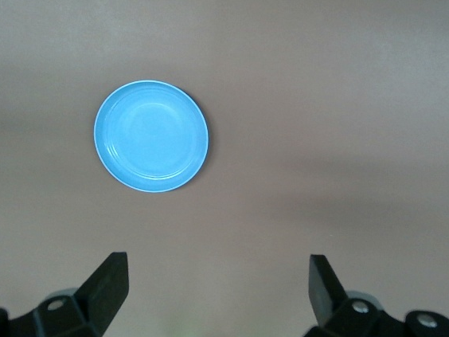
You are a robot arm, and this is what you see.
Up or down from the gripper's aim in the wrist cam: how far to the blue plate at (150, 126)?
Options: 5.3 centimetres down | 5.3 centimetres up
5.3 centimetres up
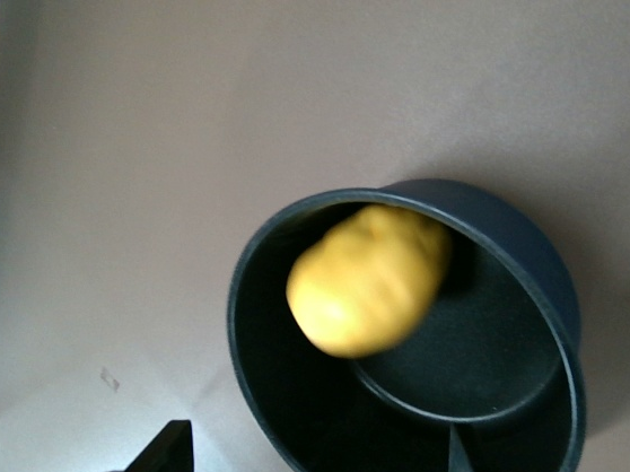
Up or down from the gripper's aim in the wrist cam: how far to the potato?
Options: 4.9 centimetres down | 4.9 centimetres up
4.9 centimetres up
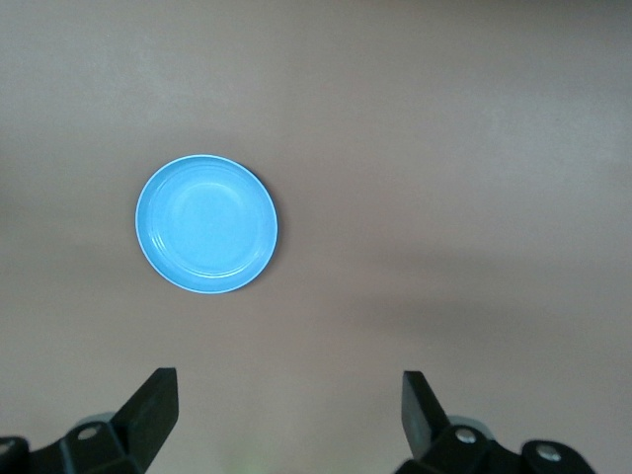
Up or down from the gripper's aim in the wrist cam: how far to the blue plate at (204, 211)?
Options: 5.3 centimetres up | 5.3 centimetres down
5.3 centimetres up
